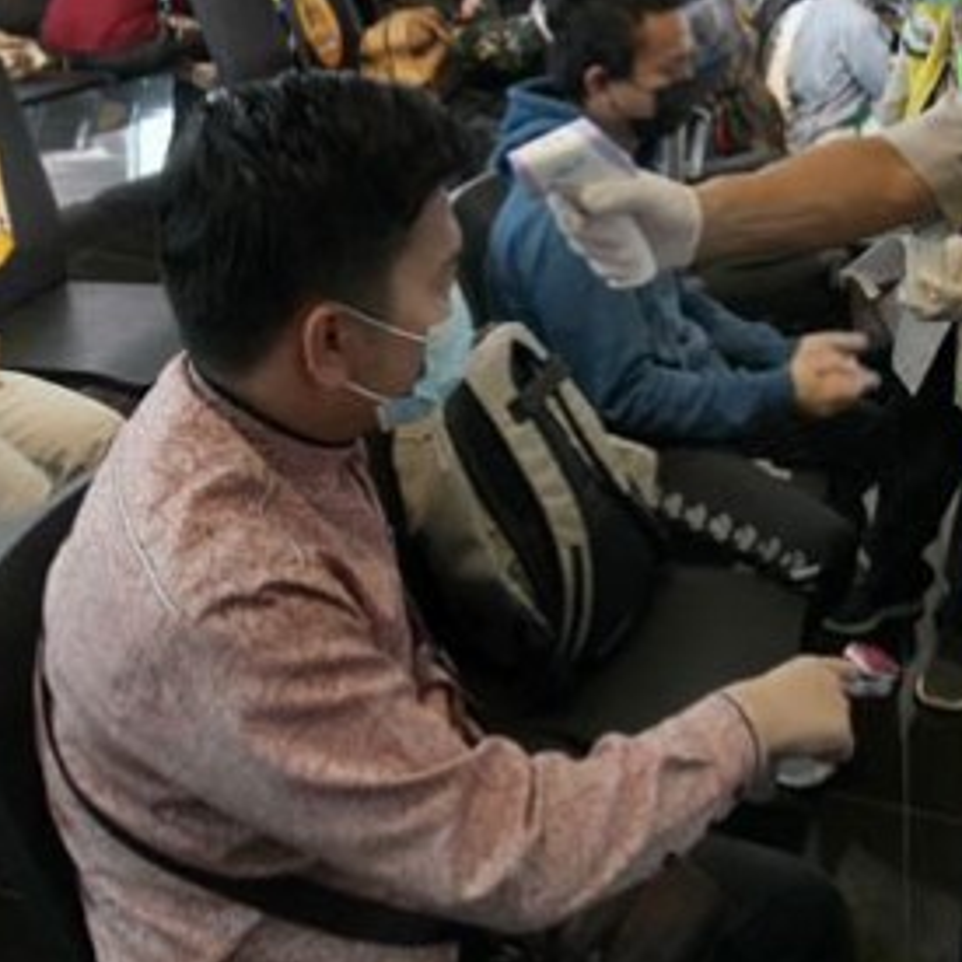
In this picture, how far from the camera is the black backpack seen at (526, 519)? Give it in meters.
about 1.64 m

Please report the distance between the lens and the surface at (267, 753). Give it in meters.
about 1.05 m

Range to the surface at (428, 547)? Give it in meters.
about 1.59 m

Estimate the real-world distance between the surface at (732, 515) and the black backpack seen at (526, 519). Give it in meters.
about 0.49 m

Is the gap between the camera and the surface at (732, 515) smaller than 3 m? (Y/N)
Y

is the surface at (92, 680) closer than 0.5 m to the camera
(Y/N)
N

